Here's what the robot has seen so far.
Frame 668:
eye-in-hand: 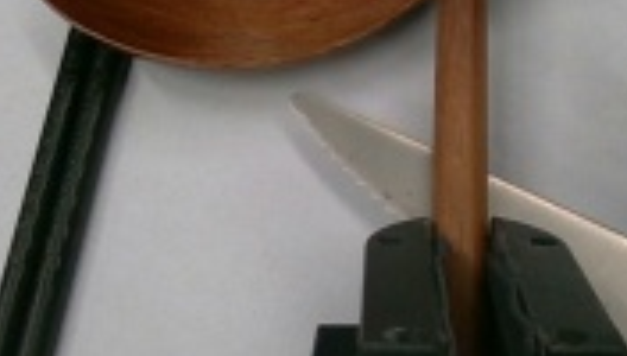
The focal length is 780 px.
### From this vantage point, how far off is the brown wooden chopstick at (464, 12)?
10 cm

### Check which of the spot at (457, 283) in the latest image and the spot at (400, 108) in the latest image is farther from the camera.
the spot at (400, 108) in the latest image

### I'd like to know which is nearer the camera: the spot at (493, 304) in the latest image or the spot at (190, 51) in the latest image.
the spot at (493, 304) in the latest image

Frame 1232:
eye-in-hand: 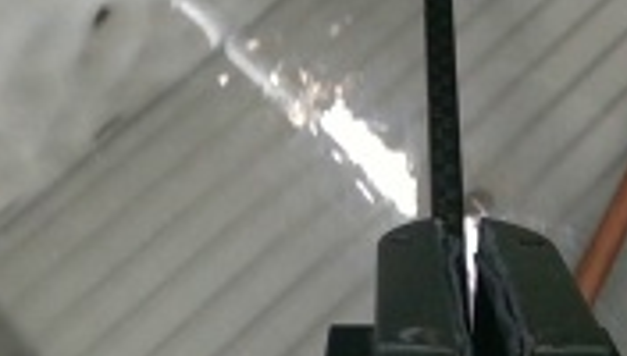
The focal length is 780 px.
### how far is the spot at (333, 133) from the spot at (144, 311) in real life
6 cm

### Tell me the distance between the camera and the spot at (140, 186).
18 cm

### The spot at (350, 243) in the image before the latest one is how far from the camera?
12 cm

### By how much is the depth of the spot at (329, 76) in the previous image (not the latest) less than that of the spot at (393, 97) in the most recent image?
6 cm

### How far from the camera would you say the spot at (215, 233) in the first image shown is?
12 cm

